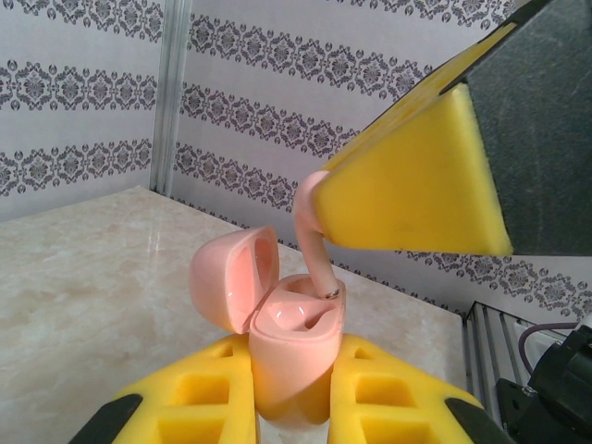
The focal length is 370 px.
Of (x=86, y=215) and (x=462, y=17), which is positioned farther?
(x=86, y=215)

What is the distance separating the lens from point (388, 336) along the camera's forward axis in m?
0.522

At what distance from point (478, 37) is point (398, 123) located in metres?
0.618

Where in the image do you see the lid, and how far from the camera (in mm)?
(231, 277), 79 mm

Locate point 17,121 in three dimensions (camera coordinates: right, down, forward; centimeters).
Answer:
(-41.4, -15.7, 54.6)

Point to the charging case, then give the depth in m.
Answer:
(291, 347), 0.073 m

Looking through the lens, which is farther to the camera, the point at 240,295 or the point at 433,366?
the point at 433,366

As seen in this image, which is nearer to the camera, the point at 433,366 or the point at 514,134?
the point at 514,134

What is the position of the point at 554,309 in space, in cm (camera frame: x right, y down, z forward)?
(46.3, 14.7, 62.9)

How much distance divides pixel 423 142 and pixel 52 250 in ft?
1.928

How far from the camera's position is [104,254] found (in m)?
0.544

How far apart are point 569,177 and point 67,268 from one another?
56.0 cm

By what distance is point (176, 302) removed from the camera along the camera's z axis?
48.3 centimetres

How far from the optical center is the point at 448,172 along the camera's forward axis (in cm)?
7.1

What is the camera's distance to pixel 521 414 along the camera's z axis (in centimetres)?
42.4

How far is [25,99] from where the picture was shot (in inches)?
21.52

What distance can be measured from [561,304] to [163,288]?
658 millimetres

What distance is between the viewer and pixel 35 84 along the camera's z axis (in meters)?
0.552

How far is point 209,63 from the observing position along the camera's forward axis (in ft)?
2.464
